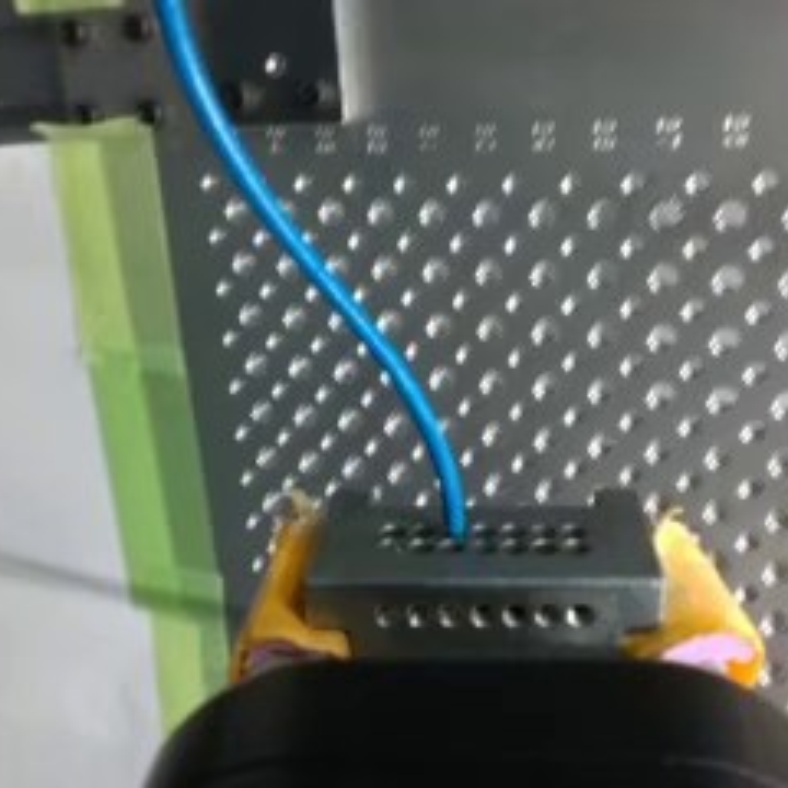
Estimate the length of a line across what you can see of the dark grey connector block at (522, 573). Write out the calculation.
Physical size: about 4.0 cm
Edge pixels: (306, 576), (658, 572)
Size in the image = sqrt((658 - 306)^2 + (576 - 572)^2) = 352 px
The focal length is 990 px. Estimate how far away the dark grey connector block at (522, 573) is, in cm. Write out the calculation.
Distance from the camera = focal length * physical size / size in the image = 990 * 4.0 / 352 = 11.2 cm
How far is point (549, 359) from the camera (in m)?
0.341
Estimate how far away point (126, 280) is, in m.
0.400
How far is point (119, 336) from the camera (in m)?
0.411
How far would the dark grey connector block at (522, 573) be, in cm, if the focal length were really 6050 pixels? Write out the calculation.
Distance from the camera = focal length * physical size / size in the image = 6050 * 4.0 / 352 = 68.8 cm
